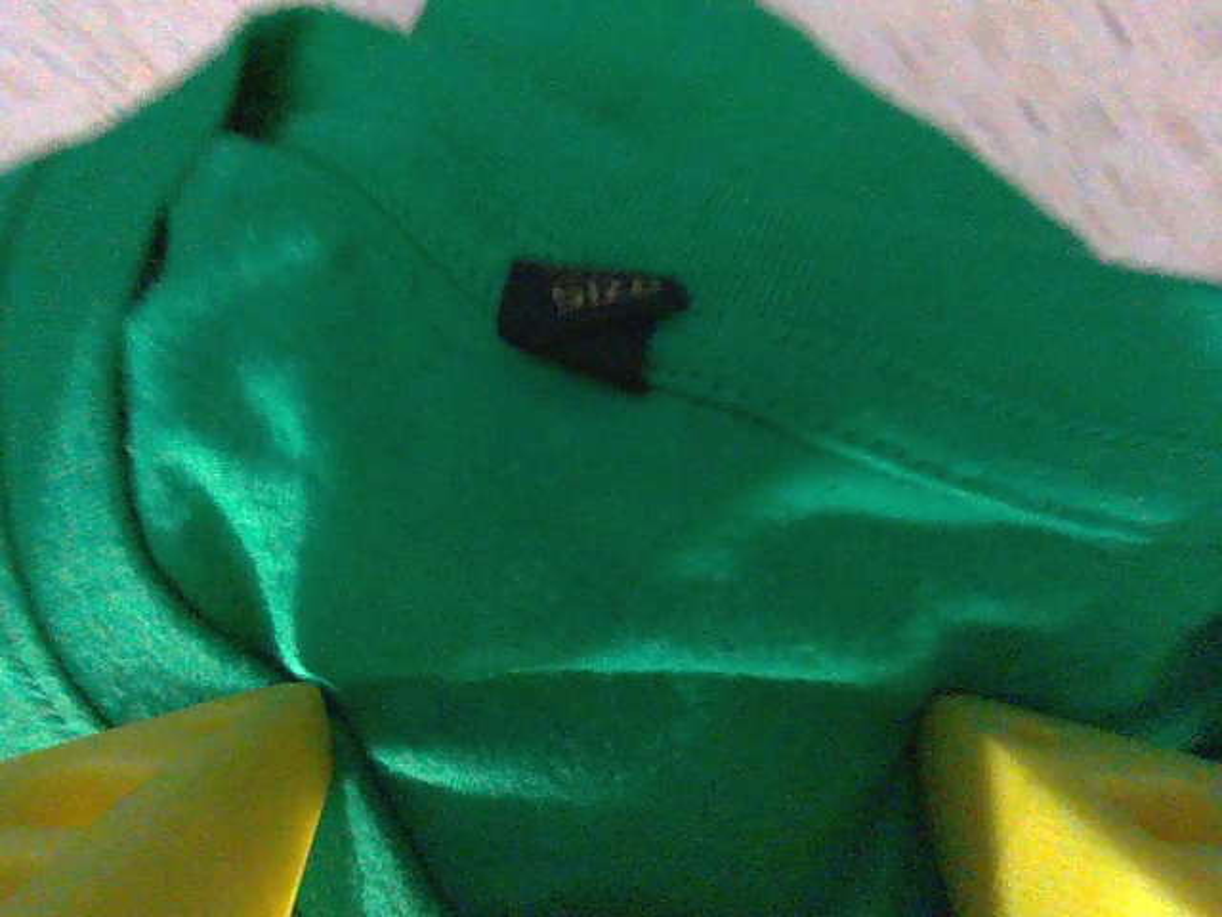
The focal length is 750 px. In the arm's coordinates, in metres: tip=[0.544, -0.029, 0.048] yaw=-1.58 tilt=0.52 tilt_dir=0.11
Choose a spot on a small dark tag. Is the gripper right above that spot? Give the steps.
Small dark tag: pixel (589, 316)
Where the gripper would land: (620, 730)
Gap right in the image ≈ -0.003 m
Gap up in the image ≈ 0.052 m
Image right, in the arm's axes = (cos(yaw), sin(yaw)) = (cos(-1.58), sin(-1.58)) = (-0.009, -1.000)
Image up, in the arm's axes = (-sin(yaw), cos(yaw)) = (1.000, -0.009)
Move = gap right × image right + gap up × image up = -0.003 × (-0.009, -1.000) + 0.052 × (1.000, -0.009) = (0.052, 0.003) m
Goal = tip + move = (0.544, -0.029) + (0.052, 0.003) = (0.596, -0.026) m
Length of the move = √(0.052² + 0.003²) = 0.052 m
Lined up (within 0.02 m)? 0.052 ≥ 0.02, so no
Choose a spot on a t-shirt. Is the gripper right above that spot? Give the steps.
T-shirt: pixel (631, 518)
Where the gripper would land: (620, 730)
Gap right in the image ≈ 0.002 m
Gap up in the image ≈ 0.027 m
Image right, in the arm's axes = (cos(yaw), sin(yaw)) = (cos(-1.58), sin(-1.58)) = (-0.009, -1.000)
Image up, in the arm's axes = (-sin(yaw), cos(yaw)) = (1.000, -0.009)
Move = gap right × image right + gap up × image up = 0.002 × (-0.009, -1.000) + 0.027 × (1.000, -0.009) = (0.027, -0.002) m
Goal = tip + move = (0.544, -0.029) + (0.027, -0.002) = (0.571, -0.031) m
Length of the move = √(0.027² + (-0.002)²) = 0.027 m
Lined up (within 0.02 m)? 0.027 ≥ 0.02, so no
